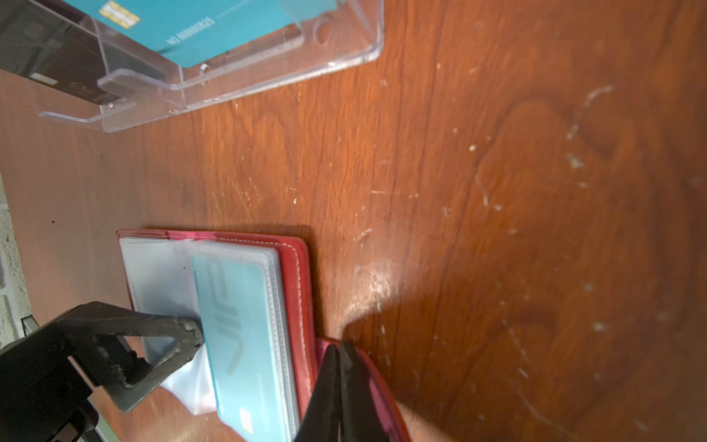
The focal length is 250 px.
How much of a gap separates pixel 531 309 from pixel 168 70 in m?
0.159

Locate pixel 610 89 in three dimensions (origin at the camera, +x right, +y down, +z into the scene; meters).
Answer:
(0.056, -0.025, 0.052)

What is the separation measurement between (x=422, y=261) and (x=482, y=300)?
0.018m

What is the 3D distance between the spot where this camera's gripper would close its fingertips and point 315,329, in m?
0.014

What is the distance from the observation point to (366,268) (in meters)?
0.086

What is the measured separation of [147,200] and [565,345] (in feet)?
0.670

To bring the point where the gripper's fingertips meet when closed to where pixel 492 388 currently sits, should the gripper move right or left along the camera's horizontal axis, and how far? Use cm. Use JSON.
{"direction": "right", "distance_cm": 4.5}

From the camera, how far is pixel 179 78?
115mm

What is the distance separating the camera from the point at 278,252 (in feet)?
0.314

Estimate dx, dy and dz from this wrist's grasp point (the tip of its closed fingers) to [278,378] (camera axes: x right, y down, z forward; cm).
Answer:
(-2.3, 1.0, 0.4)

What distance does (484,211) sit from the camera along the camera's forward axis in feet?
0.217

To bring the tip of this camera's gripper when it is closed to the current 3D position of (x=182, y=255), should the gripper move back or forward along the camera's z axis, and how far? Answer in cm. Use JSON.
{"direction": "forward", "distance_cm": 3.6}

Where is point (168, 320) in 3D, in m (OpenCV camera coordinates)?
(-0.091, 0.052, 0.133)

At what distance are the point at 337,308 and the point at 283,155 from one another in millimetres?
59

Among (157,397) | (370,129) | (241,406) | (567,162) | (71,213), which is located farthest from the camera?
(71,213)

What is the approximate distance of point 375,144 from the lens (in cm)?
7.8

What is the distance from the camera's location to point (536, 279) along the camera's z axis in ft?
0.206

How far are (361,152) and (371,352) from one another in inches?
2.63

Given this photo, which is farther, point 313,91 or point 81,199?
point 81,199

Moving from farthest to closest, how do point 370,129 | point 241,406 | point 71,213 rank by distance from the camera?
1. point 71,213
2. point 241,406
3. point 370,129

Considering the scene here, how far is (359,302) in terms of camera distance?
3.53 inches

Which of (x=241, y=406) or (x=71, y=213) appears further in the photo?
(x=71, y=213)

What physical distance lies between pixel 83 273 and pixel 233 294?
0.257m

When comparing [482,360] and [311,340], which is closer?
[482,360]

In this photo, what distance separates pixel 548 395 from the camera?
6.5 cm

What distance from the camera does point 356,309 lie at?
0.091 meters

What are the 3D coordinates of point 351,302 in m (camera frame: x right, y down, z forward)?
(0.004, 0.030, 0.092)
